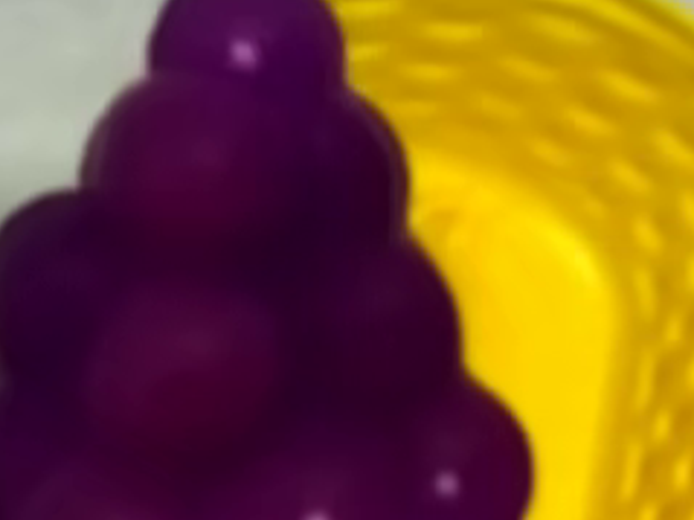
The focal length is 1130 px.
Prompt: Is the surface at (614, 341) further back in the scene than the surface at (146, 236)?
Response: yes

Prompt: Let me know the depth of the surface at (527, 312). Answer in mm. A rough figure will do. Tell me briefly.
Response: 337 millimetres, roughly.

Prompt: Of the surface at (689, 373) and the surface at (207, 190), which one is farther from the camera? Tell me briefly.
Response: It's the surface at (689, 373).

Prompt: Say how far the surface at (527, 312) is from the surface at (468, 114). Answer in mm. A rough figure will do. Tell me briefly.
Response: Close to 63 millimetres.

